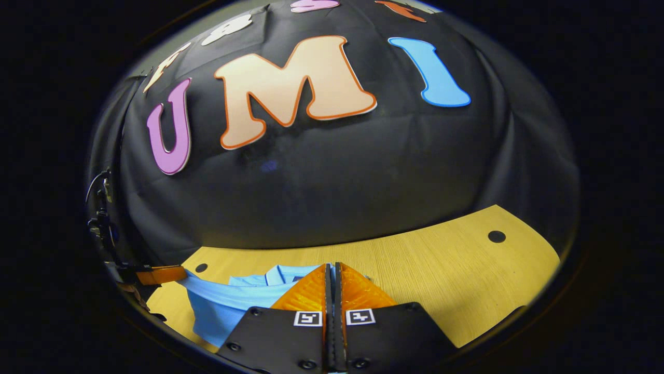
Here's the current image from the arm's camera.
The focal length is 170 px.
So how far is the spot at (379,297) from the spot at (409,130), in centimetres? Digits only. 35.0
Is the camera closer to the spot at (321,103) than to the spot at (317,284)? no
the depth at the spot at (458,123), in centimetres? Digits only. 29.7
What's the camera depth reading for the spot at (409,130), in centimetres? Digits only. 31.0
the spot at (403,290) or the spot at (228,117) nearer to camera spot at (403,290)
